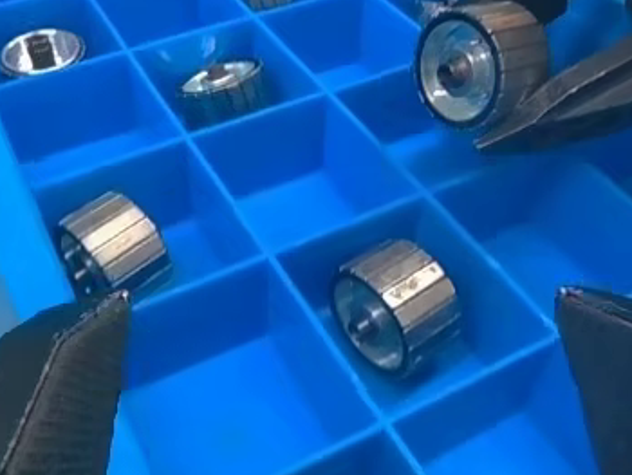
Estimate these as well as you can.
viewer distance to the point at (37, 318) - 0.085 metres
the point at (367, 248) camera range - 0.223 metres
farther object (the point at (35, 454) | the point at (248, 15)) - the point at (248, 15)
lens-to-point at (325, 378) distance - 0.193 metres
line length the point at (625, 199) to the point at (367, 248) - 0.083 metres
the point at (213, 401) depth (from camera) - 0.207 metres
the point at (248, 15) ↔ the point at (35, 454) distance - 0.247 metres
